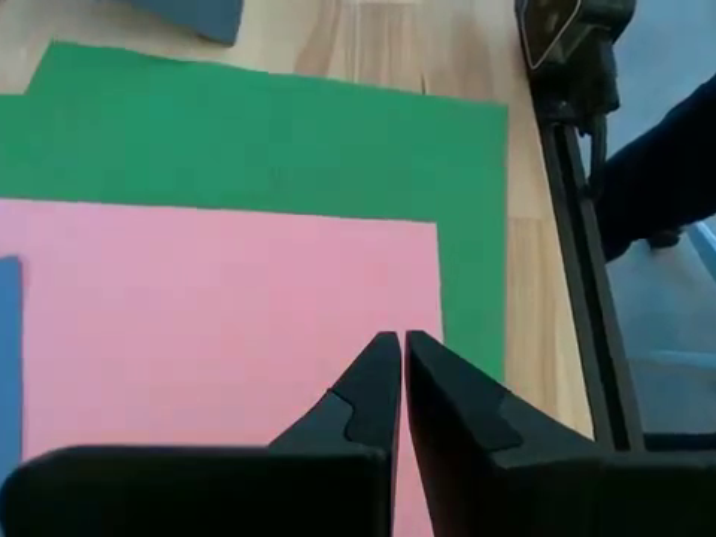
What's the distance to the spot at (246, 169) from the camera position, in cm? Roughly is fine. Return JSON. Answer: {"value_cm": 22}
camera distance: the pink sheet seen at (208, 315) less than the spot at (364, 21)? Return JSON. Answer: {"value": true}
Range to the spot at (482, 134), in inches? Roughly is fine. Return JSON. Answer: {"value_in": 9}
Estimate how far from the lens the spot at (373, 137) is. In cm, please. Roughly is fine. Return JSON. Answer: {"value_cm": 23}
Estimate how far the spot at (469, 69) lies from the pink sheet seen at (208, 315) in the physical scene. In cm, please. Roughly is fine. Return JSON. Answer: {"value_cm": 18}
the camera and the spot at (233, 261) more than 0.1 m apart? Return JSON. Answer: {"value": true}
